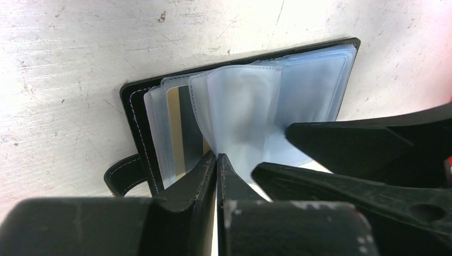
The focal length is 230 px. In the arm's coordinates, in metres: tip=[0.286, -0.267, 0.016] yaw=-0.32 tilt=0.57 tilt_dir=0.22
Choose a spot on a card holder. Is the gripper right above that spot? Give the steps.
Card holder: pixel (134, 90)
Spot straight below the gripper: (211, 149)
Gap right in the image ≈ -0.039 m
Gap up in the image ≈ 0.054 m
Image right, in the arm's axes = (cos(yaw), sin(yaw)) = (cos(-0.32), sin(-0.32)) = (0.949, -0.315)
Image up, in the arm's axes = (-sin(yaw), cos(yaw)) = (0.315, 0.949)
Move = gap right * image right + gap up * image up = -0.039 * (0.949, -0.315) + 0.054 * (0.315, 0.949) = (-0.020, 0.064) m
Goal = tip + move = (0.286, -0.267) + (-0.020, 0.064) = (0.266, -0.203) m
Length of the move = sqrt((-0.020)^2 + 0.064^2) = 0.067 m
Lined up (within 0.02 m)? 0.067 >= 0.02, so no
